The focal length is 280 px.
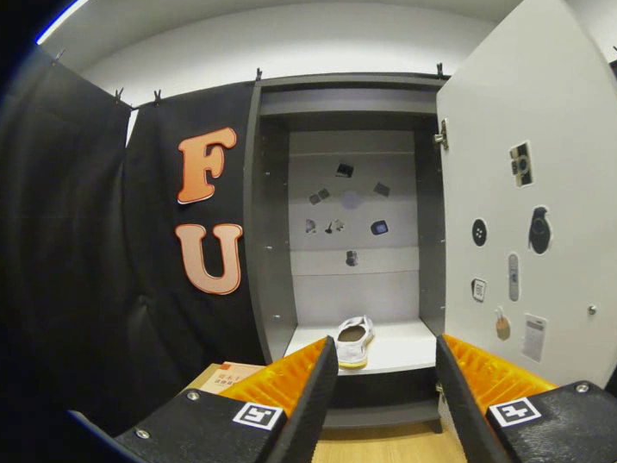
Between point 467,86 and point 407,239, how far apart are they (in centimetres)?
49.8

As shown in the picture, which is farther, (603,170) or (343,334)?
(343,334)

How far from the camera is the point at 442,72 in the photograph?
36.81 inches

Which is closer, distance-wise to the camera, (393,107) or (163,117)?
(393,107)

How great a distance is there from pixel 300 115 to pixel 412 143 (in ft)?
1.241

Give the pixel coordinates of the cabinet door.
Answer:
(562, 159)

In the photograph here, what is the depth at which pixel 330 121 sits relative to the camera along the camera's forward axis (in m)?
0.575

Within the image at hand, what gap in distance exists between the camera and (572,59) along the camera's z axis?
0.106m

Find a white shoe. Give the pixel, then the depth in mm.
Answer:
(354,341), 502 mm

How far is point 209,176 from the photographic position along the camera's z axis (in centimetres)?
95.3

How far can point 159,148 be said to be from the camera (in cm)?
98.7

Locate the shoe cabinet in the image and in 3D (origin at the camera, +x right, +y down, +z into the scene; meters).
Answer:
(346,228), at (0.100, -0.008, 0.741)

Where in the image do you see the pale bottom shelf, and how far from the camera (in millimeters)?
[405, 352], 519 millimeters

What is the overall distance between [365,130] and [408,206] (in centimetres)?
26.9

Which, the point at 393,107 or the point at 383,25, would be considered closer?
the point at 393,107

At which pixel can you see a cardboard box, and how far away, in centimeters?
(226, 375), 73.6 centimeters

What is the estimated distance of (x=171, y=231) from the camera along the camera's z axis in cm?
97.7

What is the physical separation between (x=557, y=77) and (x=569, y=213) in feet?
0.463

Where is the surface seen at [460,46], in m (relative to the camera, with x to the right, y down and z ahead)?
(0.727, -1.166, 1.044)

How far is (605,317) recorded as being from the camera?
0.350 ft

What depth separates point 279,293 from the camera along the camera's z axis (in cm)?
60.1

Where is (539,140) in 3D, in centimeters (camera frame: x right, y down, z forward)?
(20.3, -9.7, 18.0)
